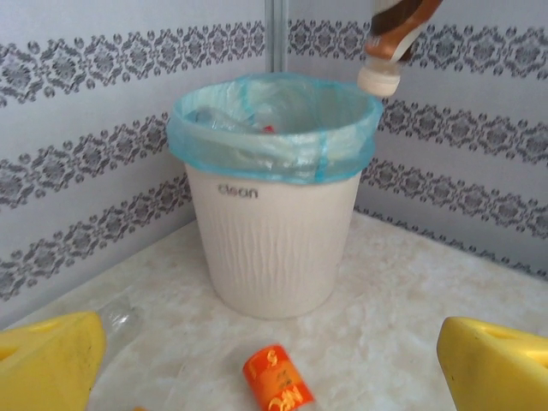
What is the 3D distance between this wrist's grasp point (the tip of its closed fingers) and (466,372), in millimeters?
50

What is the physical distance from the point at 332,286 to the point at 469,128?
15.07 inches

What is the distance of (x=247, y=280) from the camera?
46.7cm

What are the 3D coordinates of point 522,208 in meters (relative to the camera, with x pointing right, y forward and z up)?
(0.464, 0.607, 0.000)

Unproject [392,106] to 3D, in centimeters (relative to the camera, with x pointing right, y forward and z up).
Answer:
(25.1, 67.7, 20.5)

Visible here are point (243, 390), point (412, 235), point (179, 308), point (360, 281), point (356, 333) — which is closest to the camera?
point (243, 390)

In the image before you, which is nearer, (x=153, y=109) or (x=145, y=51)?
(x=145, y=51)

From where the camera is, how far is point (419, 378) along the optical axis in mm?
428

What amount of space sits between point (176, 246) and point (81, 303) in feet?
0.624

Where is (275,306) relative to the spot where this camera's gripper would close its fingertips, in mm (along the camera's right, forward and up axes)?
(9, 396, -109)

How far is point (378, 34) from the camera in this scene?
0.250 m

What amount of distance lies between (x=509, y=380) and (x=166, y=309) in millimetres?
521

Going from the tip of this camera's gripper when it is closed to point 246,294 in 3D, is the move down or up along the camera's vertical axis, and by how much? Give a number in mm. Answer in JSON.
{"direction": "down", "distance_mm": 91}

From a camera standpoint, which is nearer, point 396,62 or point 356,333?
point 396,62

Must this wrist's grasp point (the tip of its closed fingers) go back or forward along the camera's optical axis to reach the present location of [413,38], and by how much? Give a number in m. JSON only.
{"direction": "forward", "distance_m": 0.151}

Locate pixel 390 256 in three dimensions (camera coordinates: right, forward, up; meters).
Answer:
(0.230, 0.629, -0.090)

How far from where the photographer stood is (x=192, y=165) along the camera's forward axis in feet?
1.198

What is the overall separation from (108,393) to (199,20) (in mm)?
609

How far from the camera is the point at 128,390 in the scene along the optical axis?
419mm

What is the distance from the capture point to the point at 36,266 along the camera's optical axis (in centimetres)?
52.0

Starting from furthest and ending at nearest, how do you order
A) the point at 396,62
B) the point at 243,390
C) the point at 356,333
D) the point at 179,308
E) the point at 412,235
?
the point at 412,235 → the point at 179,308 → the point at 356,333 → the point at 243,390 → the point at 396,62

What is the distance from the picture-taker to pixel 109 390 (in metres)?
0.419

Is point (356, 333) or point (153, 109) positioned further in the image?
point (153, 109)

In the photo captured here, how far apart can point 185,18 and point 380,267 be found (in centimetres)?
56.2

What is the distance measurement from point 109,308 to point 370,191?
1.952 feet

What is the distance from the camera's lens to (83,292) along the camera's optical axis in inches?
21.99

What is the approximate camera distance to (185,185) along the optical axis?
71.2 centimetres
